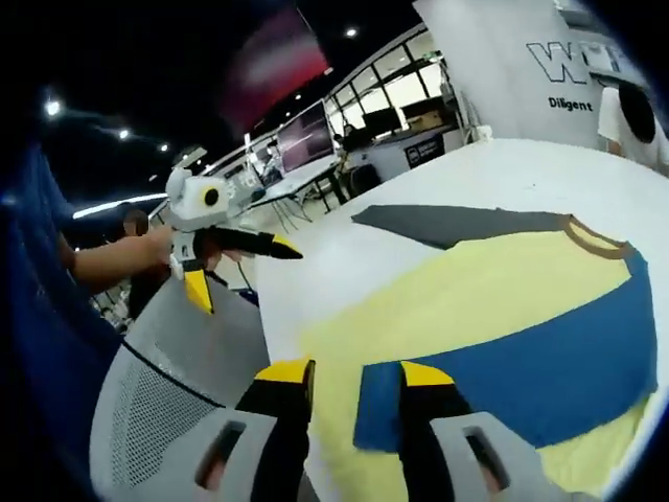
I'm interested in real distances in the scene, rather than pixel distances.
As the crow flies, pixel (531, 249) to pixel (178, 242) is 47.4 centimeters.
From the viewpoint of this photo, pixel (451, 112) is 202.7 centimeters away.
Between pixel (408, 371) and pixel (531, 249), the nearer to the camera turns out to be pixel (408, 371).
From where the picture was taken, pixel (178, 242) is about 22.8 centimeters away.
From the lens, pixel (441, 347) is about 18.7 centimeters away.
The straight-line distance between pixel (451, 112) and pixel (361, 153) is 130.6 centimeters.
